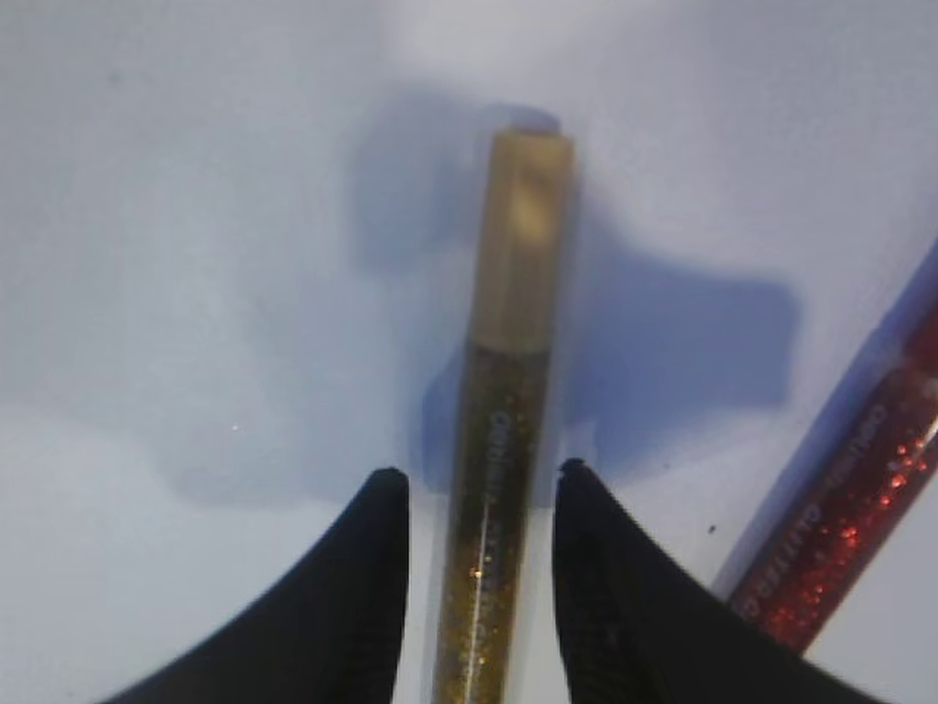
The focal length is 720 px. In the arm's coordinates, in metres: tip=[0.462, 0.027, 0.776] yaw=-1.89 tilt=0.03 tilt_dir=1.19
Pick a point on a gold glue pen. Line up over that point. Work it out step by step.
Gold glue pen: pixel (506, 426)
Spot straight below the gripper: (483, 510)
Gap right in the image ≈ 0.003 m
Gap up in the image ≈ 0.016 m
Image right, in the arm's axes = (cos(yaw), sin(yaw)) = (cos(-1.89), sin(-1.89)) = (-0.314, -0.949)
Image up, in the arm's axes = (-sin(yaw), cos(yaw)) = (0.949, -0.314)
Move = gap right · image right + gap up · image up = 0.003 · (-0.314, -0.949) + 0.016 · (0.949, -0.314) = (0.014, -0.008) m
Target = tip + move = (0.462, 0.027) + (0.014, -0.008) = (0.476, 0.019) m
Length of the move = √(0.014² + (-0.008)²) = 0.016 m
Lined up before the move (within 0.02 m)? 0.016 < 0.02, so yes
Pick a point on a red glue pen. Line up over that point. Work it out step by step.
Red glue pen: pixel (858, 486)
Spot straight below the gripper: (483, 510)
Gap right in the image ≈ 0.061 m
Gap up in the image ≈ 0.006 m
Image right, in the arm's axes = (cos(yaw), sin(yaw)) = (cos(-1.89), sin(-1.89)) = (-0.314, -0.949)
Image up, in the arm's axes = (-sin(yaw), cos(yaw)) = (0.949, -0.314)
Move = gap right · image right + gap up · image up = 0.061 · (-0.314, -0.949) + 0.006 · (0.949, -0.314) = (-0.013, -0.060) m
Target = tip + move = (0.462, 0.027) + (-0.013, -0.060) = (0.449, -0.033) m
Length of the move = √((-0.013)² + (-0.060)²) = 0.061 m
Lined up before the move (within 0.02 m)? 0.061 ≥ 0.02, so no
